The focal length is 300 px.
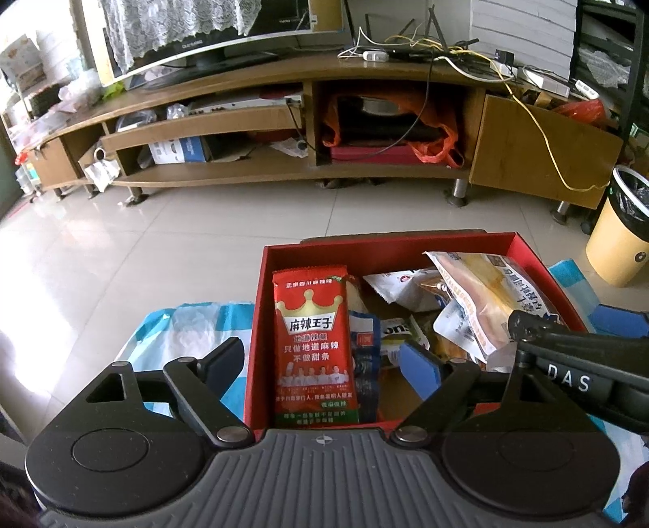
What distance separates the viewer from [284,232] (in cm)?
78.2

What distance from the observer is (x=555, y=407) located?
2.29 inches

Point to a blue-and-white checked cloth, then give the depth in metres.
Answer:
(183,325), 0.302 metres

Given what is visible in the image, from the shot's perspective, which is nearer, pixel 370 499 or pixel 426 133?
pixel 370 499

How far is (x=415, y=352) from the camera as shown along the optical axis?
12.5 cm

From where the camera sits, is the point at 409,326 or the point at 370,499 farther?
the point at 409,326

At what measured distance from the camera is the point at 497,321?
0.586 ft

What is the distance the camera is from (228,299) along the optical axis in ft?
2.152

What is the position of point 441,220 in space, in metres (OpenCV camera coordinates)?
(0.319, -0.150, 0.777)

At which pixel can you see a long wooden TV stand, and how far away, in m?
[284,73], 0.561 m

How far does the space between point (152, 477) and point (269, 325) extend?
0.660ft

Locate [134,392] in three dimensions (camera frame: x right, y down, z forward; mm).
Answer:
(-54, 33, 70)

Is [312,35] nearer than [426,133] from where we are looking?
No

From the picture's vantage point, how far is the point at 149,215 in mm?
904

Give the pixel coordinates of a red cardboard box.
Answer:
[406, 244]

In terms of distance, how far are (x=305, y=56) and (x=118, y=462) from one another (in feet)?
2.989

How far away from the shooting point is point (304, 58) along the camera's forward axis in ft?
2.170

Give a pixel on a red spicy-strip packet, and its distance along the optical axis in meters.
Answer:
(314, 345), 0.216 meters

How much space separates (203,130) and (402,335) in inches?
27.76

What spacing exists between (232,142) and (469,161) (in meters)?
0.703

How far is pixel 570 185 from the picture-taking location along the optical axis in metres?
0.563
